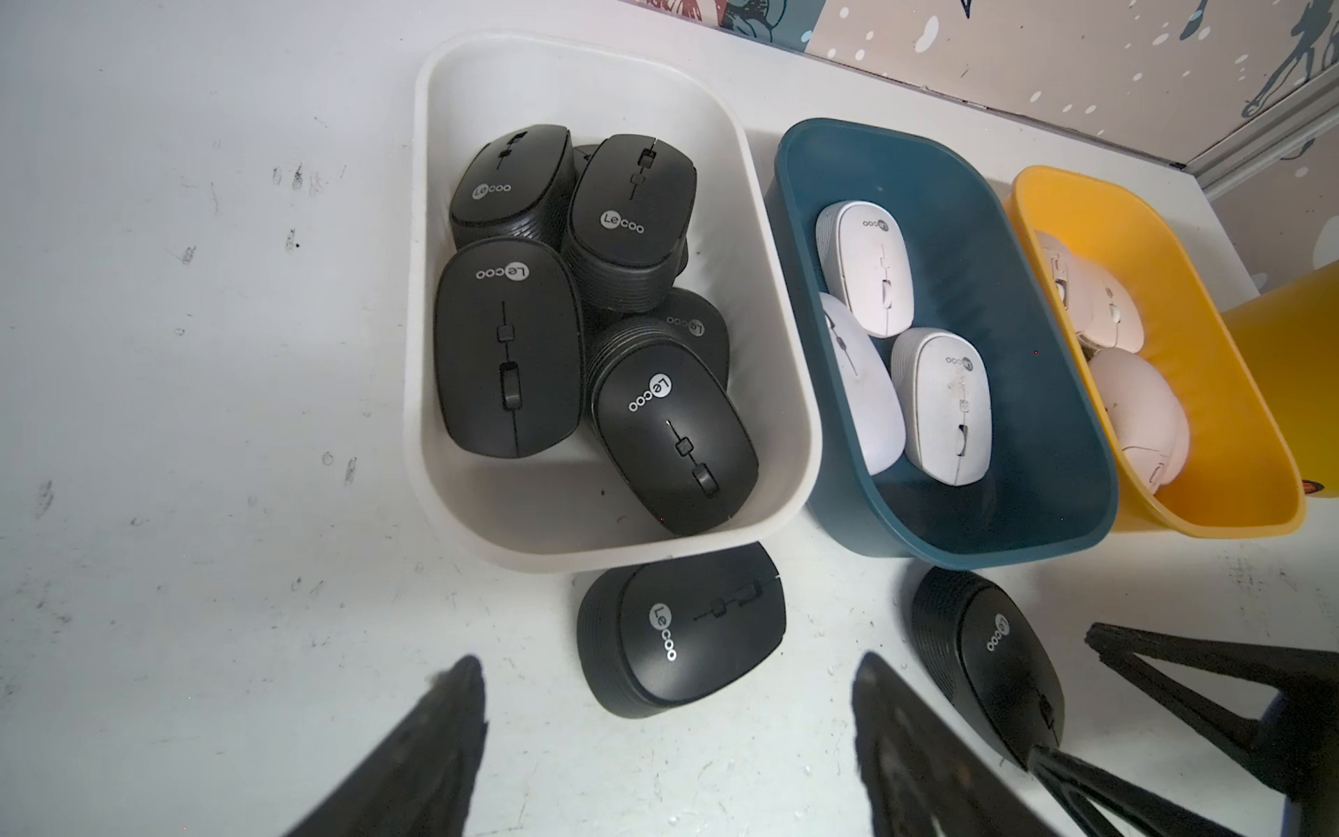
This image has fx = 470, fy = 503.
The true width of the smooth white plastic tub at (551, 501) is 16.0 cm.
